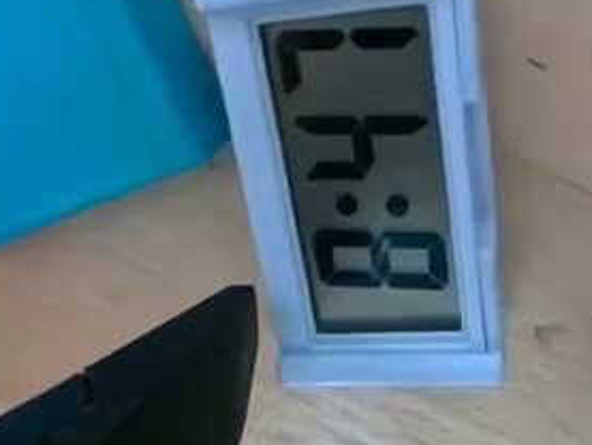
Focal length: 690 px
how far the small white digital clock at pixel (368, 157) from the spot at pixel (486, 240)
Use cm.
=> A straight line from the small white digital clock at pixel (368, 157) to the spot at pixel (486, 240) would be 2.0 cm long.
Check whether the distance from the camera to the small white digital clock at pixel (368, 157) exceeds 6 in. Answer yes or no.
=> no
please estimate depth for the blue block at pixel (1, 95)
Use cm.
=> The range from the camera to the blue block at pixel (1, 95) is 9.8 cm.
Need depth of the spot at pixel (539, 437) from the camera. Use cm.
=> Measured from the camera, the spot at pixel (539, 437) is 11.5 cm away.
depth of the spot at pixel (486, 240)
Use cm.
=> The spot at pixel (486, 240) sits 9.5 cm from the camera.
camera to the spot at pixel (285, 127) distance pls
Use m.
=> Measured from the camera, the spot at pixel (285, 127) is 0.097 m away.
